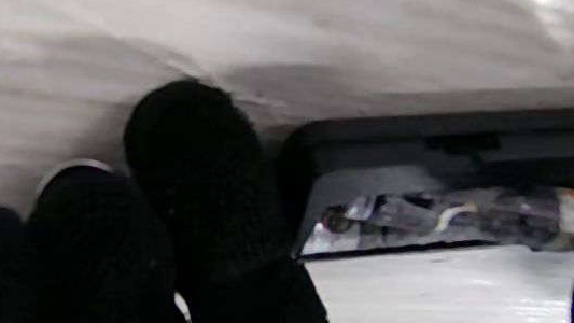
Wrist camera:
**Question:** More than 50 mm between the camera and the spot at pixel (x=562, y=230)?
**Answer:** yes

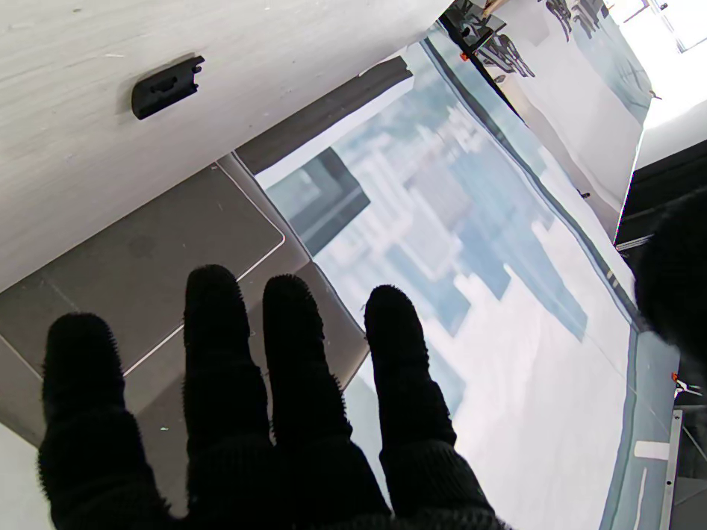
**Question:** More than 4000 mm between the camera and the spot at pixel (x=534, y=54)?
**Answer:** no

